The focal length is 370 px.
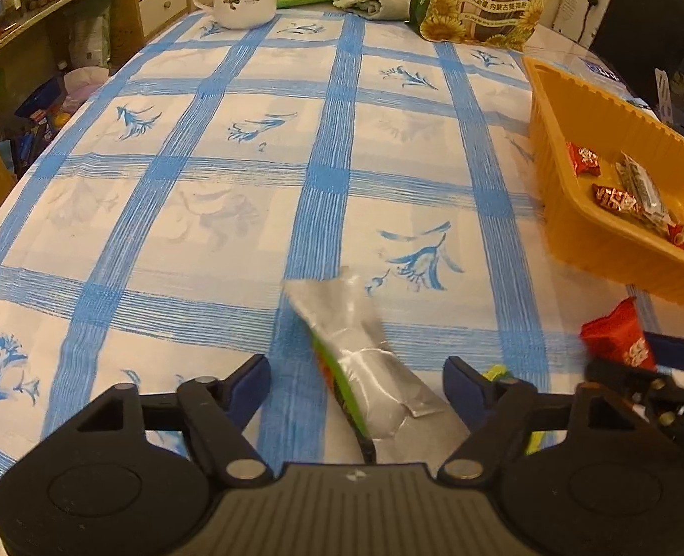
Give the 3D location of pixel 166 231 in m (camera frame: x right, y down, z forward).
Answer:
(-0.107, -0.028, 0.207)

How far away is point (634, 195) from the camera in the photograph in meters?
0.257

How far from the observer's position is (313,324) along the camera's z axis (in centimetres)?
15.4

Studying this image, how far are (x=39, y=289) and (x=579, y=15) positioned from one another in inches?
47.67

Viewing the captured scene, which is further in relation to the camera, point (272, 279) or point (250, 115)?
point (250, 115)

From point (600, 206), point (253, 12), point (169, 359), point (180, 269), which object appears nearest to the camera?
point (169, 359)

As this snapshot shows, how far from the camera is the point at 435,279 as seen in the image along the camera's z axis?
0.204m

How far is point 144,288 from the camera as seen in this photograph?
0.185 meters

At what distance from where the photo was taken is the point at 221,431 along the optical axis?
2.84 inches

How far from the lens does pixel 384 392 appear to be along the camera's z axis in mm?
140

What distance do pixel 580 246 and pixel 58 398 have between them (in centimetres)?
31.2

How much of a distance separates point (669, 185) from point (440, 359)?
36.2 centimetres

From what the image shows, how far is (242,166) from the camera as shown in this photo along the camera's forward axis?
241 millimetres

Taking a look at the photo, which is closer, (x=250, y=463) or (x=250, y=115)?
(x=250, y=463)

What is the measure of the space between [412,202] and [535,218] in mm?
94

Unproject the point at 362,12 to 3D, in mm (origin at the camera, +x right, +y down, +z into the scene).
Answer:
(25, -370, 423)

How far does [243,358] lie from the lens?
0.171 m

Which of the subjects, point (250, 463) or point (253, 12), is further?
point (253, 12)

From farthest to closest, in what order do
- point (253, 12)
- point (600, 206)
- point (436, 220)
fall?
point (253, 12) → point (600, 206) → point (436, 220)

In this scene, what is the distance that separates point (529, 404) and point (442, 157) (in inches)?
8.76

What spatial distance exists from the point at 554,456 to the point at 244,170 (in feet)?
0.775

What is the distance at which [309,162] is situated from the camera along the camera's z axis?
247 millimetres

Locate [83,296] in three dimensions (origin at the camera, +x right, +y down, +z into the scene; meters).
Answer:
(-0.150, 0.011, 0.178)
